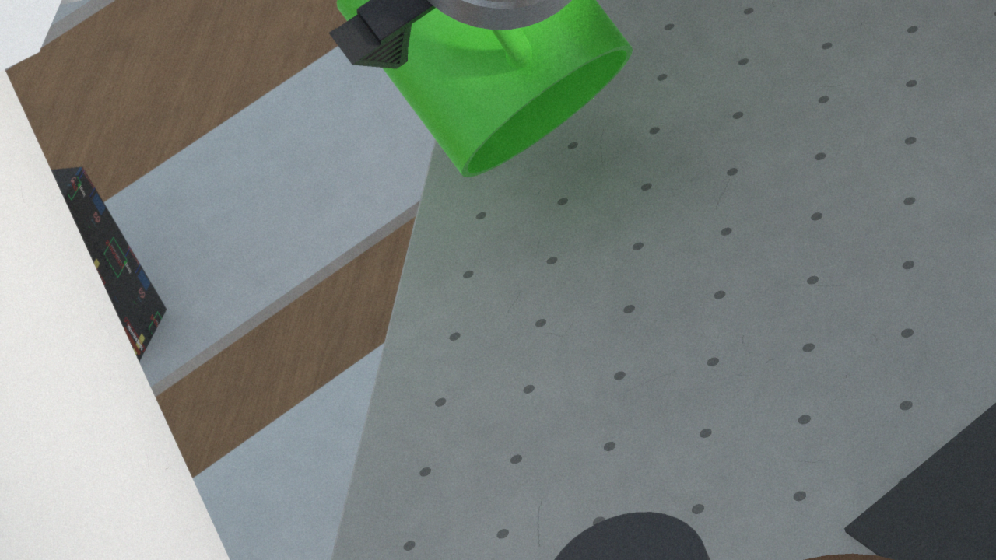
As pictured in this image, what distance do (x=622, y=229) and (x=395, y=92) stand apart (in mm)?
946

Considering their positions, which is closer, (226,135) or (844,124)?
(844,124)

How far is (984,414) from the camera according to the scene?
832 mm

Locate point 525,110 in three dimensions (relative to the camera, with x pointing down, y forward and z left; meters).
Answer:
(-0.074, 1.023, -0.012)

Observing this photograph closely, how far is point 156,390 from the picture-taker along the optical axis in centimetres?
173.4

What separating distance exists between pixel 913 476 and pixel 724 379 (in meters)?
0.098

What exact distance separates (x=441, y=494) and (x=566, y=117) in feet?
0.664

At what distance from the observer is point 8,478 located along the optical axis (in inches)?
19.44

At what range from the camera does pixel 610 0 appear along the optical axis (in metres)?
1.113

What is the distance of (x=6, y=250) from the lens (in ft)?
1.584

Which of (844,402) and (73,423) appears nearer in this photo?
(73,423)

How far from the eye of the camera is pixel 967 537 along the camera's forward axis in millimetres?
793

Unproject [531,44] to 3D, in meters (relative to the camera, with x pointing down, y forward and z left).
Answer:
(-0.095, 0.939, -0.014)

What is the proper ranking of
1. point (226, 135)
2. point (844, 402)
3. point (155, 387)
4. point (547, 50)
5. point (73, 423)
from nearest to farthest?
point (73, 423) < point (844, 402) < point (547, 50) < point (155, 387) < point (226, 135)

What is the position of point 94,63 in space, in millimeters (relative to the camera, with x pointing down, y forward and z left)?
(-254, 2734, 473)

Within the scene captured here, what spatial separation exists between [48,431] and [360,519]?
416 mm

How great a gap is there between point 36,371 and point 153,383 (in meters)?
1.253

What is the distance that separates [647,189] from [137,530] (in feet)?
1.671

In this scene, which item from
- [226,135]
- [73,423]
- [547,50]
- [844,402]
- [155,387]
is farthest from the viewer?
[226,135]

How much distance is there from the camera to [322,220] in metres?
1.811

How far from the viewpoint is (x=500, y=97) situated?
3.081ft

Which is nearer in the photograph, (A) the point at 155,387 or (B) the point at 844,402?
(B) the point at 844,402

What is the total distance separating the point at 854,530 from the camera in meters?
0.812
